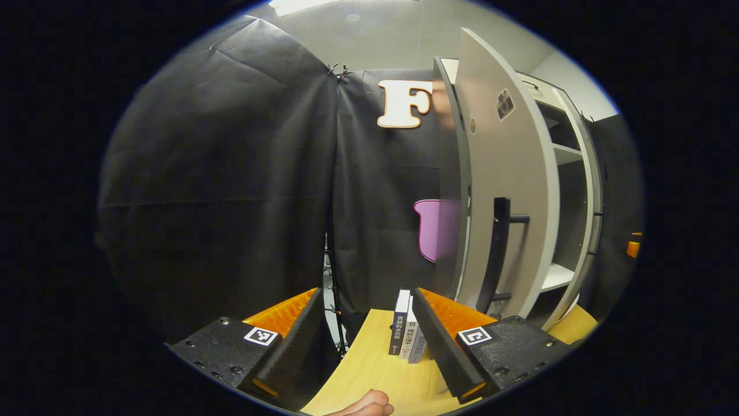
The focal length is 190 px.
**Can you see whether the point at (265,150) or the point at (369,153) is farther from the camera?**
point at (369,153)

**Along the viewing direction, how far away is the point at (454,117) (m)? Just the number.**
0.315

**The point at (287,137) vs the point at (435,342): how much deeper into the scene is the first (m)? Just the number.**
0.351

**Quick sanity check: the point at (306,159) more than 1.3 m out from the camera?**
no

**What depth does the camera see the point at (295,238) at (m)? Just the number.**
0.483

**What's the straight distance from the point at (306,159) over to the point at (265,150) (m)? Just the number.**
0.157

